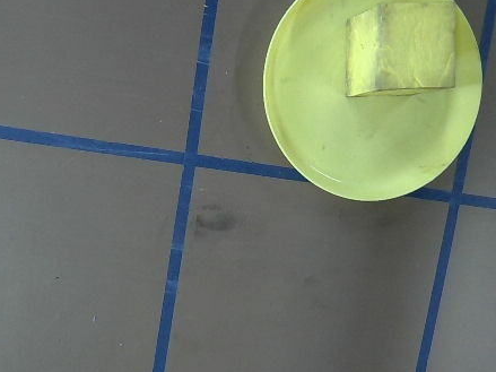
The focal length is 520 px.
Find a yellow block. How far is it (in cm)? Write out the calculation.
Location: (400, 48)
Opposite edges: (346, 49), (454, 42)
Size in pixels = sqrt((454 - 346)^2 + (49 - 42)^2) = 108 px
Real size: about 8.0 cm
Depth = focal length * real size / size in pixels = 520 * 8.0 / 108 = 38.5 cm
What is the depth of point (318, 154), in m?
0.432
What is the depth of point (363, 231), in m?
0.451
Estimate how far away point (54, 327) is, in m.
0.426
